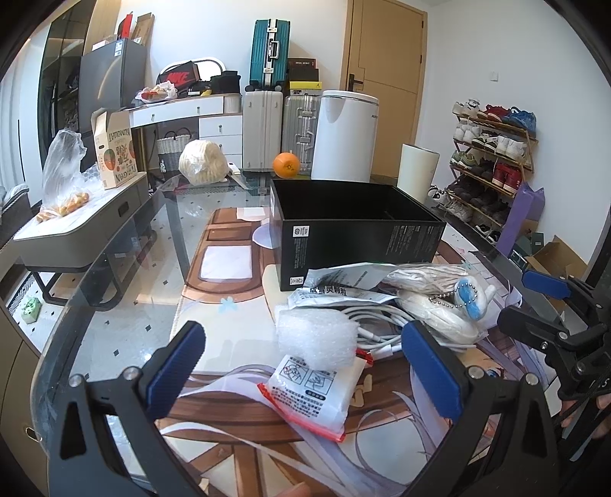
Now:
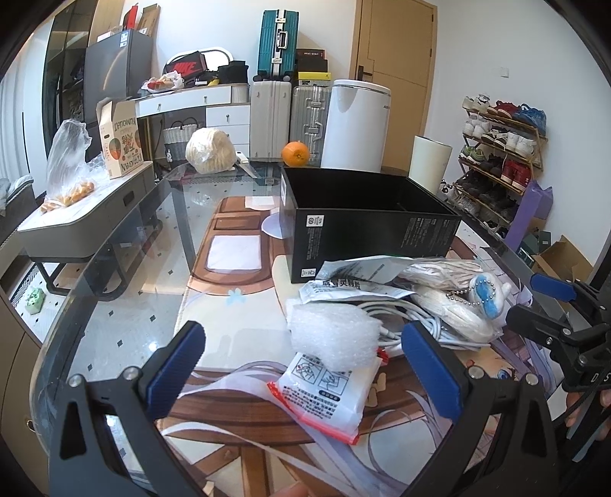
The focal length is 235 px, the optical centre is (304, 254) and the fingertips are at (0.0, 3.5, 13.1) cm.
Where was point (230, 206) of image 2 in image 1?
[222, 217]
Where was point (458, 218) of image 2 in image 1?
[442, 224]
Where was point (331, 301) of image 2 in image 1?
[316, 307]
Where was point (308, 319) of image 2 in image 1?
[292, 323]
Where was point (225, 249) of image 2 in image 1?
[217, 259]
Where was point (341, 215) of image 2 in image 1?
[327, 225]
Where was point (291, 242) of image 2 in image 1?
[280, 252]
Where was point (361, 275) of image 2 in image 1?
[347, 282]
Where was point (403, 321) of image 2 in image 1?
[389, 325]
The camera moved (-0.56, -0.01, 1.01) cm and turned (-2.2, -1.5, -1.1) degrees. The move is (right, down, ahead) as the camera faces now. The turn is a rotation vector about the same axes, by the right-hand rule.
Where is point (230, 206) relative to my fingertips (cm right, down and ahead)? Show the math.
In image 1: (222, 217)
Lens distortion: small
Without the rotation = (222, 217) rotated by (2.2, 1.5, 1.1) degrees = (229, 207)
Parallax in x = 229 − 230 = -1 px, too small to triangulate
Depth by eye ≈ 33.1 cm
Right of the camera ≈ -10.9 cm
Down from the camera ≈ -7.1 cm
From the fingertips = (right, down, depth) − fingertips = (-10.9, -7.1, 33.1) − (0.0, 3.5, 13.1) = (-10.9, -10.6, 20.0) cm
Between the fingers? no
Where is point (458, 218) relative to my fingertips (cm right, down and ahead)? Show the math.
In image 1: (442, 224)
Lens distortion: too large to triangulate
Depth by eye ≈ 20.9 cm
Right of the camera ≈ 16.5 cm
Down from the camera ≈ -3.8 cm
From the fingertips = (right, down, depth) − fingertips = (16.5, -3.8, 20.9) − (0.0, 3.5, 13.1) = (16.5, -7.3, 7.8) cm
Between the fingers? no
